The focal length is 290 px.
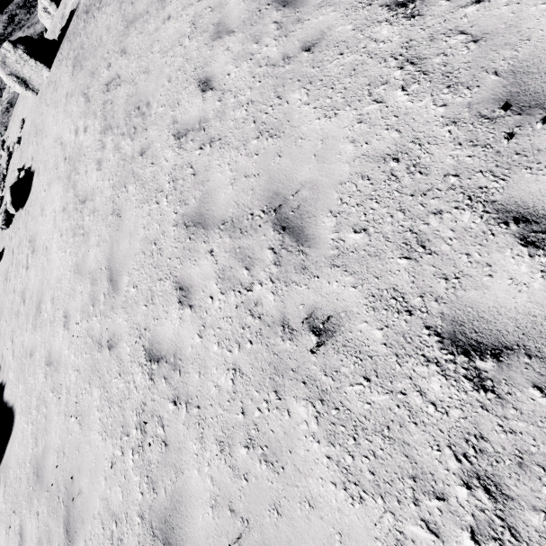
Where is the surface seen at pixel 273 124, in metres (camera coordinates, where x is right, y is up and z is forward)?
(0.02, 2.21, 4.30)

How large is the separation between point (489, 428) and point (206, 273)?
3.57 m

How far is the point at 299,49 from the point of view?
175 inches

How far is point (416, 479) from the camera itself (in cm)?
229

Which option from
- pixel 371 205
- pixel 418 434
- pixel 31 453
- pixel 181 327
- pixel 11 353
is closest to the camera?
pixel 418 434

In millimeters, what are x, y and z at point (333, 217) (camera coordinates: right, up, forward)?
(703, 648, 3339)

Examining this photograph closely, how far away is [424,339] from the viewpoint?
2517mm

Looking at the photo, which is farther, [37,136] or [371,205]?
[37,136]

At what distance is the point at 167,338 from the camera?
4.36 meters

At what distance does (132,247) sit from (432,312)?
17.4 ft

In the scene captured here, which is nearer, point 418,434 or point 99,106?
point 418,434

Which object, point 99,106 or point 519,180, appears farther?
point 99,106

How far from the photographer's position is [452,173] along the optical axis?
275 centimetres

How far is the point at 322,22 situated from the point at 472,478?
18.9 feet

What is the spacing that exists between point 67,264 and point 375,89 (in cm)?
796

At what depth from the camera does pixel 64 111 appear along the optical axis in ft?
38.7

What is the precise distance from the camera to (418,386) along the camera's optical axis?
245 cm

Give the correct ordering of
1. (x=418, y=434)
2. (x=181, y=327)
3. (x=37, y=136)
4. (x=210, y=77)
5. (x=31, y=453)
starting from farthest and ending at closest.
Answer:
(x=37, y=136)
(x=31, y=453)
(x=210, y=77)
(x=181, y=327)
(x=418, y=434)

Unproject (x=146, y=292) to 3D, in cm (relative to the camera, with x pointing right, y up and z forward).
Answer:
(-219, -34, 502)

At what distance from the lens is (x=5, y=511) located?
6.28 m

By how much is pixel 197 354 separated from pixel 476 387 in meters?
3.14

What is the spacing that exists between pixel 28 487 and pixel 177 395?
490cm

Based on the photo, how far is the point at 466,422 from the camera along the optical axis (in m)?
2.21
